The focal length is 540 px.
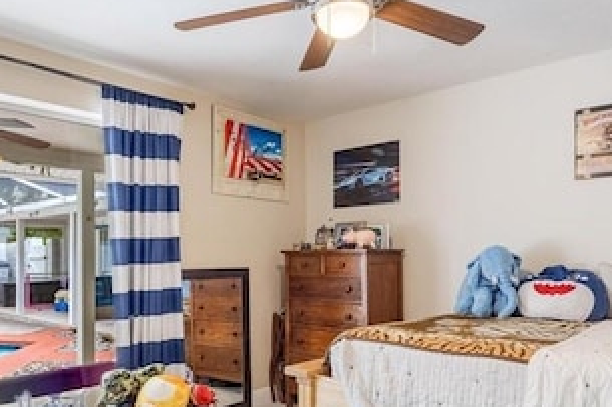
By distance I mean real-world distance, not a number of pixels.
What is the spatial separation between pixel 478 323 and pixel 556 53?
1774 millimetres

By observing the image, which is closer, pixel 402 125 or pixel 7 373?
pixel 7 373

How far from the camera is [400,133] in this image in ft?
14.6

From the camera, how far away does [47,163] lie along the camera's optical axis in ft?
12.0

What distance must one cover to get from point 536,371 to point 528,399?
0.35ft

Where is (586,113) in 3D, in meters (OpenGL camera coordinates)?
(1.75, 0.55, -3.61)

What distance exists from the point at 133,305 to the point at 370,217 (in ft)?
6.84

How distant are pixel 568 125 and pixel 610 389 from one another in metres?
2.26

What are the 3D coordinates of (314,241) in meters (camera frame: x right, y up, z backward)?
(0.06, -0.35, -4.78)

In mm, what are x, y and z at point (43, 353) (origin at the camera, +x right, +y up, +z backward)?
(-1887, -1084, -3695)

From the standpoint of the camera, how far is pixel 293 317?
423cm

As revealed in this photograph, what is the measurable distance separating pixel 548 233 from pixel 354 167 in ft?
5.36

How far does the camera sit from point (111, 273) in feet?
11.3

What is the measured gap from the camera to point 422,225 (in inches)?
169

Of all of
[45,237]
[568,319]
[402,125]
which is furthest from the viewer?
[402,125]

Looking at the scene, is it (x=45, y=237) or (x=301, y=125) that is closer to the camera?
(x=45, y=237)

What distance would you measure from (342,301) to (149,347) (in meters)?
1.42

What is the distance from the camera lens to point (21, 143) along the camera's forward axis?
11.4ft

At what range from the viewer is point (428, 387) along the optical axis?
2226 mm

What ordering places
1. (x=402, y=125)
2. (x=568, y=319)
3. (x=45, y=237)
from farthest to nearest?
(x=402, y=125)
(x=45, y=237)
(x=568, y=319)

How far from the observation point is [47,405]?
2.82m

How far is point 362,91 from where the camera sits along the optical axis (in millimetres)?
4198

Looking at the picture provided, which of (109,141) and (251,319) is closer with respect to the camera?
(109,141)
